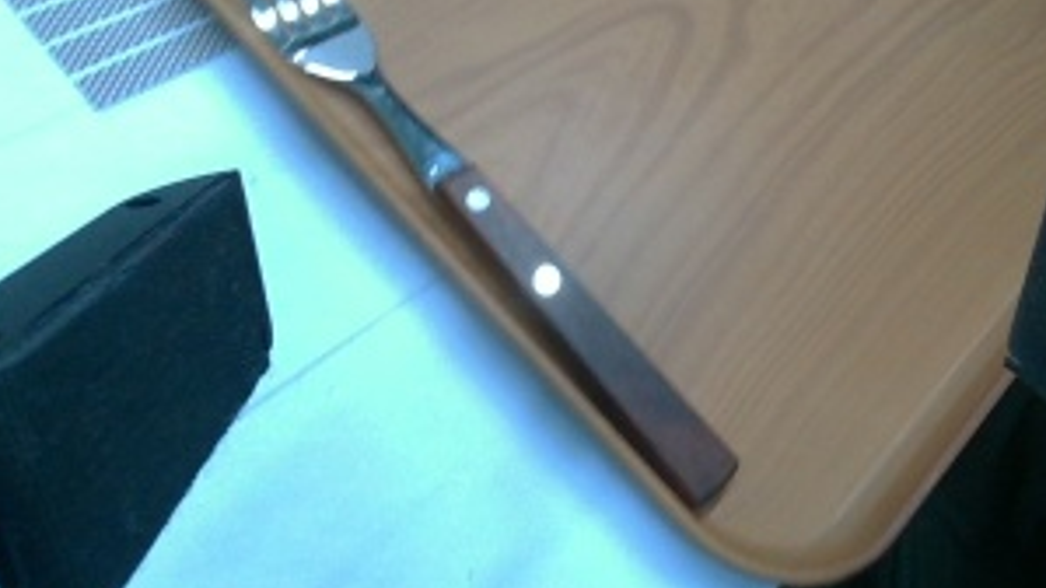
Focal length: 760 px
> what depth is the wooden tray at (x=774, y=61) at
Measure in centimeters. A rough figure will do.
24
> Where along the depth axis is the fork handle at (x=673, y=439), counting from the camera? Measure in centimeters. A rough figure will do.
18
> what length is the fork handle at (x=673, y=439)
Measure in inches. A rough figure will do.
4
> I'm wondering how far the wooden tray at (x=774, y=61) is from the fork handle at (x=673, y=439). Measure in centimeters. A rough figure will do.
13
